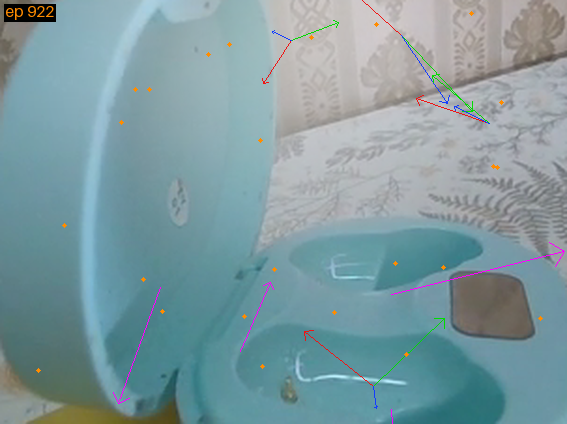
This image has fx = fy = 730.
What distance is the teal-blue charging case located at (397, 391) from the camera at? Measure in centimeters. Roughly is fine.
7cm
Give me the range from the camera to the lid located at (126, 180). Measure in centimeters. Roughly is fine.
8cm
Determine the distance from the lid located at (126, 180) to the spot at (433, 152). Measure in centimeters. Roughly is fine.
47cm
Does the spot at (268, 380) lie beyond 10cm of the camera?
Nope
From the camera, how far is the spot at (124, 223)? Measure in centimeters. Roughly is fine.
8cm
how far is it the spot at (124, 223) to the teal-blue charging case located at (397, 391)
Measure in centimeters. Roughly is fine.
3cm
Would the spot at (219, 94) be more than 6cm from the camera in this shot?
Yep
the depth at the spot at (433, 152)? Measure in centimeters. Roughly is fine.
53cm
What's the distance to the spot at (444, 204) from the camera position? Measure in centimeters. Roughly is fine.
48cm
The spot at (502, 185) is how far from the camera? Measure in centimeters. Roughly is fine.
49cm
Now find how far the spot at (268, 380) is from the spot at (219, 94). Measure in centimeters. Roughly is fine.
4cm
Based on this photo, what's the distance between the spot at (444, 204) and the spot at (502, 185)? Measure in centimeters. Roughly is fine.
5cm
